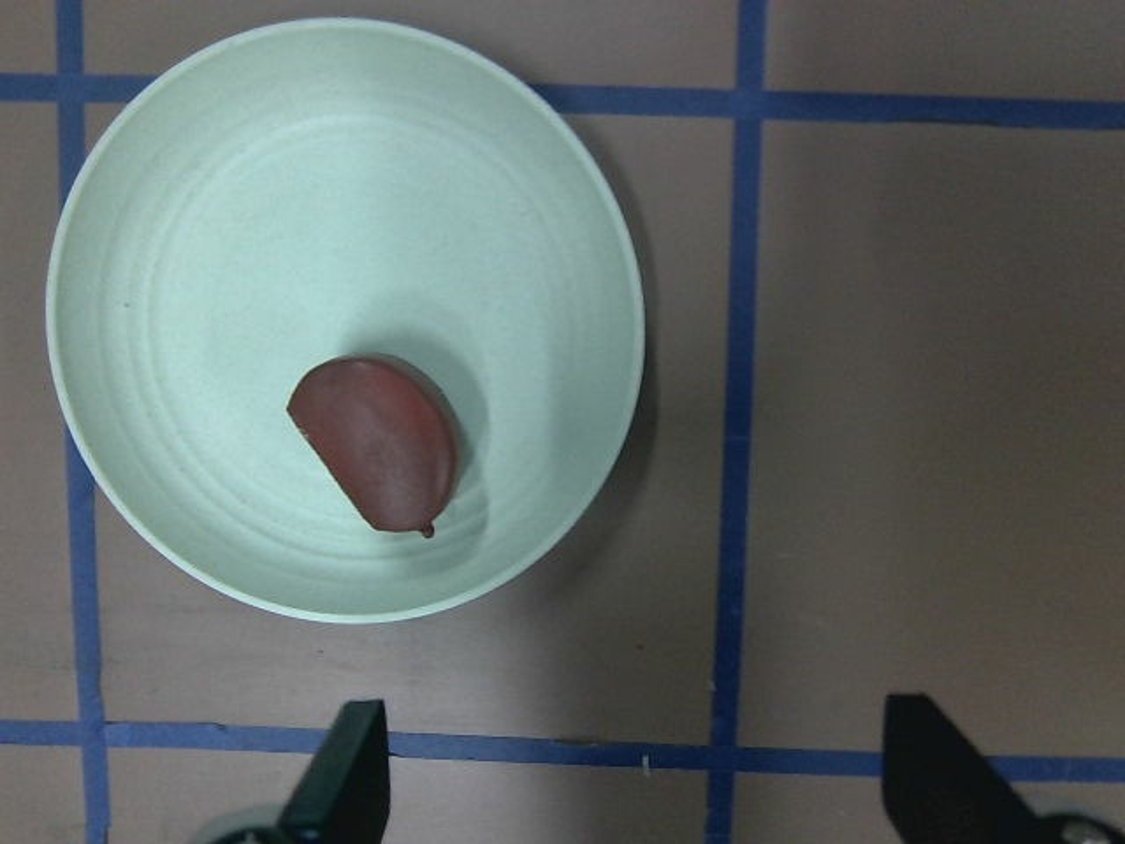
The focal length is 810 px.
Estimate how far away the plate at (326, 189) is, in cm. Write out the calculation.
True span ≈ 19.7 cm
Opposite edges: (48, 320), (642, 320)
Span in pixels = 642 - 48 = 594 px
Depth = focal length * true span / span in pixels = 810 * 19.7 / 594 = 26.9 cm
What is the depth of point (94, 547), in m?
0.305
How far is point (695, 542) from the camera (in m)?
0.299
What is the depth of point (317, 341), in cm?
29.1
